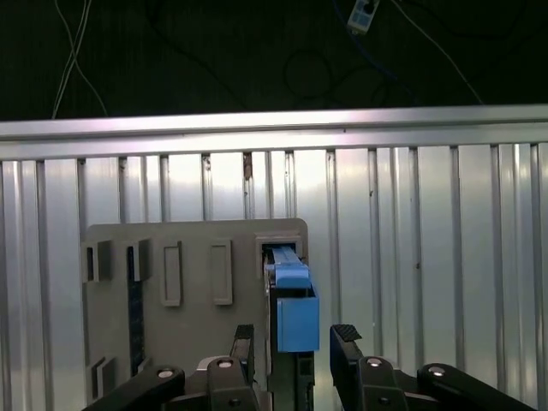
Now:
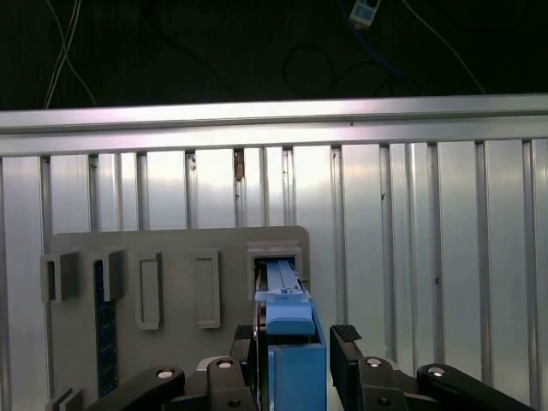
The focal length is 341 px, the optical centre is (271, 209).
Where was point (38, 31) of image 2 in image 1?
[49, 36]
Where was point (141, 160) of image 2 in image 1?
[163, 162]
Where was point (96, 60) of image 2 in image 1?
[104, 64]
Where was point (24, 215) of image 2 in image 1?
[63, 209]
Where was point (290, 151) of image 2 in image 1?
[291, 155]
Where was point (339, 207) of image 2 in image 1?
[333, 203]
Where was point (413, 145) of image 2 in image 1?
[396, 150]
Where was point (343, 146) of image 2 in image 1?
[337, 150]
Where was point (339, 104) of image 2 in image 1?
[333, 115]
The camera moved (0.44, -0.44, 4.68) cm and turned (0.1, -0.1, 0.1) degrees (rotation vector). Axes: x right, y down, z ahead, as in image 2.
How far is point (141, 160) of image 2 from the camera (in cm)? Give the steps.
Match in image 1: (163, 162)
Lens distortion: small
Corrected for the turn = (163, 162) rotated by (-0.1, 0.1, -0.1) degrees = (164, 163)
Disparity in x = 164 - 141 = 23 px
Pixels from centre = 164 - 271 = -107 px
Depth = (focal length · move right - pixels from centre · move ahead) / disparity = (341 · 0.44 - (-107) · 4.68) / 23 = (150.04 - (-500.76)) / 23 = 650.8 / 23 = 28.3 cm
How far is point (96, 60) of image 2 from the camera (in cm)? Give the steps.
Match in image 1: (104, 64)
Lens distortion: small
Corrected for the turn = (104, 64) rotated by (-0.1, 0.1, -0.1) degrees = (105, 65)
Disparity in x = 105 - 96 = 9 px, too small to triangulate
Depth by eye ≈ 110.7 cm
